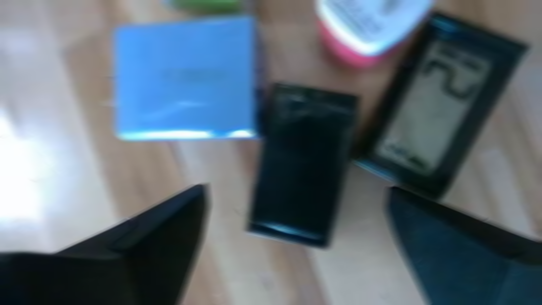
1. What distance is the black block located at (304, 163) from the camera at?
It's roughly 4.2 inches from the lens.
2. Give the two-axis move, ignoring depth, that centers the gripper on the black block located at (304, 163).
Just 0.1 inches to the right and 0.6 inches up.
